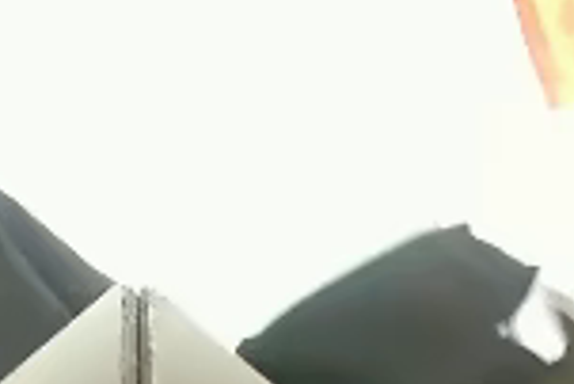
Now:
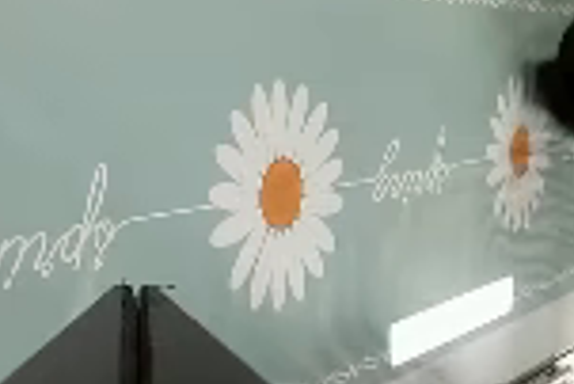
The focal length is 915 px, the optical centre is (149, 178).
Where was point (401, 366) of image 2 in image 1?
out of view
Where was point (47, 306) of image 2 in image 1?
out of view
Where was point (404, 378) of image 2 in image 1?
out of view
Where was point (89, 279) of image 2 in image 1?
out of view
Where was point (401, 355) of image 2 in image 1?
out of view
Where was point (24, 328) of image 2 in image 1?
out of view
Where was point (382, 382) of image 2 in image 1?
out of view
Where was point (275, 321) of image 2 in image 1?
out of view
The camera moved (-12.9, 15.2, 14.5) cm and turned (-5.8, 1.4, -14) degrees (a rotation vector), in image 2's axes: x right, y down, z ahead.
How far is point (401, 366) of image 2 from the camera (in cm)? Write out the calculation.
Match in image 1: out of view, so can't triangulate
Depth ≈ 57.8 cm
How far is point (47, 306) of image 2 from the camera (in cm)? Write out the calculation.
Match in image 1: out of view, so can't triangulate
Depth ≈ 36.9 cm
